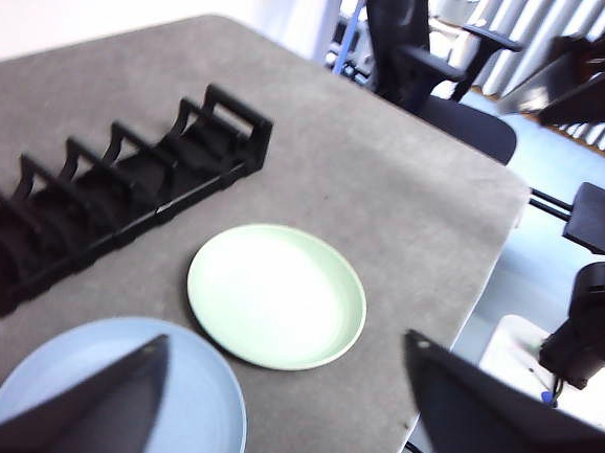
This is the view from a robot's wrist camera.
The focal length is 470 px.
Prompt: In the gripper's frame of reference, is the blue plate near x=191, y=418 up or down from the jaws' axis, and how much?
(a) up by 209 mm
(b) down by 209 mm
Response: b

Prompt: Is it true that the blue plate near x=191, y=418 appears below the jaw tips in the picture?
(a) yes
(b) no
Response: a

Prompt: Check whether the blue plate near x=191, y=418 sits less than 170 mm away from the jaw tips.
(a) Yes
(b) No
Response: b

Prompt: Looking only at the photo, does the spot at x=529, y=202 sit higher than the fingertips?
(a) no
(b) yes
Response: b

